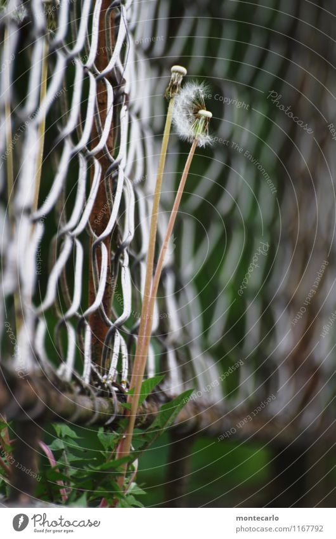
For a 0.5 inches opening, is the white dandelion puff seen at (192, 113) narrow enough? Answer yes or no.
No.
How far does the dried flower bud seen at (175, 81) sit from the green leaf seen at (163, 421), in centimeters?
Around 21.5 centimeters, point to point.
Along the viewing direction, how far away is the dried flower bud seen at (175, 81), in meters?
Roughly 0.534 meters from the viewpoint.
